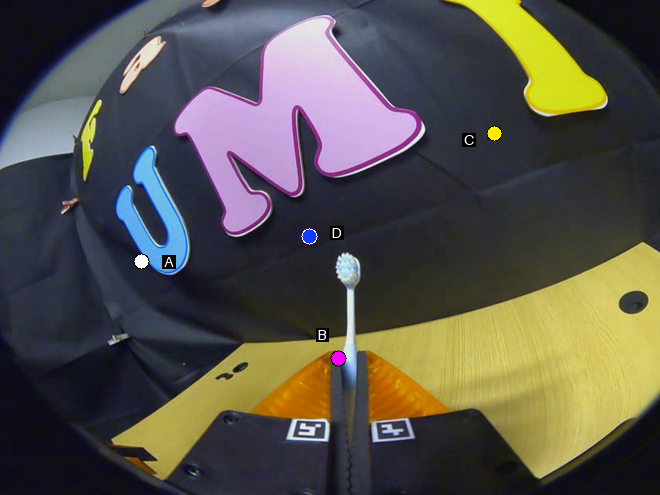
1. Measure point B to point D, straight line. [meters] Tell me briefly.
~0.270 m
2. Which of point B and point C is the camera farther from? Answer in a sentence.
Point C is deeper.
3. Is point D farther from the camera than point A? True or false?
false
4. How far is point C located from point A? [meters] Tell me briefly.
About 0.881 m, straight-line.
